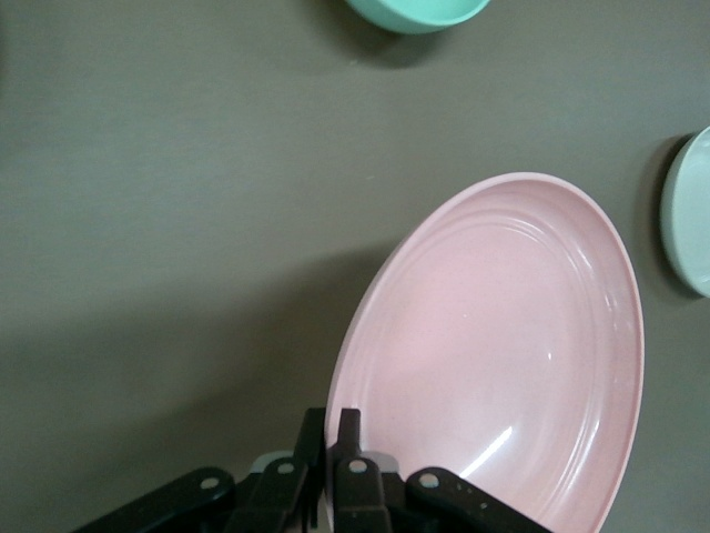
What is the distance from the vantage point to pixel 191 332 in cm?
27.5

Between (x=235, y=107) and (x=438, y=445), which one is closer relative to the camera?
(x=438, y=445)

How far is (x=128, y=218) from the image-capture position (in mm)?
257

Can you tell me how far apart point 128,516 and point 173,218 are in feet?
0.666

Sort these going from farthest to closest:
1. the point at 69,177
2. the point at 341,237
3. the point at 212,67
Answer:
1. the point at 341,237
2. the point at 212,67
3. the point at 69,177

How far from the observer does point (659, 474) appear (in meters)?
0.496

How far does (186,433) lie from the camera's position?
0.907ft

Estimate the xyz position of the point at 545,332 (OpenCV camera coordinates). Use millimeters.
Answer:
(91, 30, 208)

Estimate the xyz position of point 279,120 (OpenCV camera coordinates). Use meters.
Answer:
(-0.054, -0.103, 0.292)

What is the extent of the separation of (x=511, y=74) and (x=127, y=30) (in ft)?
0.982

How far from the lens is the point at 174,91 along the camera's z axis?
0.264 metres

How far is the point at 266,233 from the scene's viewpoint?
11.49 inches

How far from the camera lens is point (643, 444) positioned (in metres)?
0.480

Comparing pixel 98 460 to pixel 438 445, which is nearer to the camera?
pixel 438 445

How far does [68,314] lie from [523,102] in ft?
1.263

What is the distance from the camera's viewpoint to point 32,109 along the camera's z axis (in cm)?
23.5

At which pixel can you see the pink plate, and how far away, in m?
[499,344], 0.196 m

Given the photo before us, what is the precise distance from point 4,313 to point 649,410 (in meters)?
0.594
